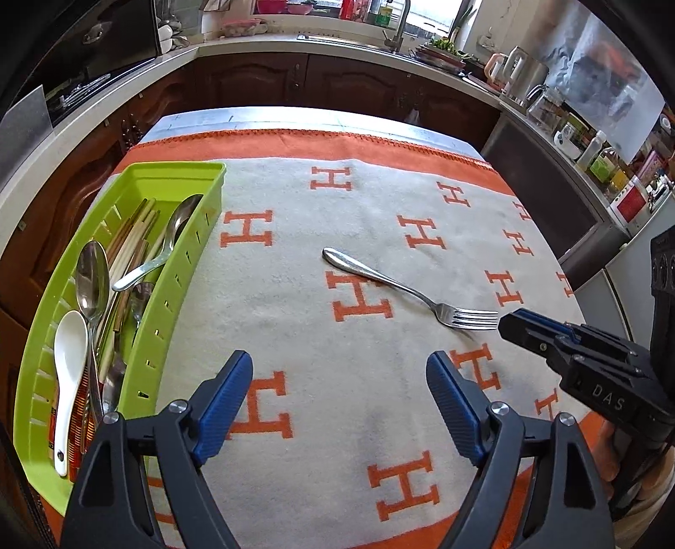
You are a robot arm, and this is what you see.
1. What's the depth to the surface at column 233, row 445? Use cm. A rough figure will do. Don't use digits.
thirteen centimetres
2. Where along the depth axis is the surface at column 266, row 330, counting from the camera? Use cm. A rough figure will do. Don't use digits.
seventeen centimetres
3. What is the direct line distance between the surface at column 150, row 460 and the surface at column 475, row 106? Use cm. A rough figure will do. Don't use digits.
one hundred seventeen centimetres
4. depth of the surface at column 340, row 248
Use cm. A rough figure will do. Don't use digits.
twenty-two centimetres
5. How far does the camera sit from the surface at column 242, row 260? Use cm. A rough figure will do. Don't use digits.
twenty centimetres
6. Let me know the depth of the surface at column 476, row 245. Use cm. A rough figure will do. Don't use digits.
twenty-seven centimetres
7. From the camera's point of view, which is nearer: the surface at column 475, row 106 or the surface at column 150, row 460?
the surface at column 150, row 460
